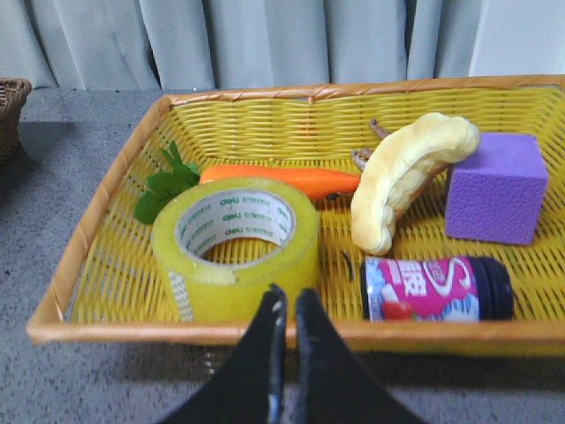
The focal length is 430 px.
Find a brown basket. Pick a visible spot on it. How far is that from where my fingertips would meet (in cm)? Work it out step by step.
Where the fingertips would meet: pixel (288, 320), depth ≈ 11.7 cm
Brown basket: pixel (14, 88), depth ≈ 48.6 cm
Forward = object depth - fingertip depth = 48.6 - 11.7 = 36.9 cm
Right of the fingertips ≈ -30.3 cm
Down from the fingertips ≈ -15.9 cm
Straight-line distance = sqrt(forward^2 + right^2 + down^2) = sqrt(36.9^2 + (-30.3)^2 + (-15.9)^2) = 50.3 cm
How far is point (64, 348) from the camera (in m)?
0.285
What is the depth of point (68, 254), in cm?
26.4
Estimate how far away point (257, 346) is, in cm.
8.4
